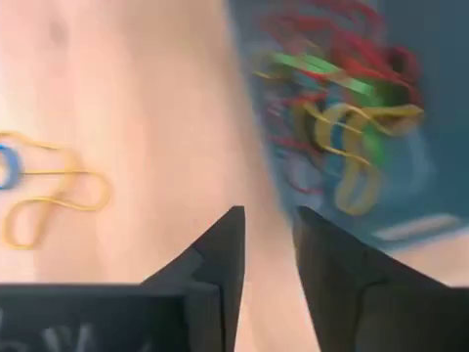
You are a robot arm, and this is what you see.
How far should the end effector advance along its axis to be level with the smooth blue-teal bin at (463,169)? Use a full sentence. Looking down the gripper's axis, the fingertips are behind the smooth blue-teal bin at (463,169) by 0.103 m.
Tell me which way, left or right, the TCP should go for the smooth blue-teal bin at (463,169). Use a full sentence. Aligning the TCP with the smooth blue-teal bin at (463,169) requires a shift to the right.
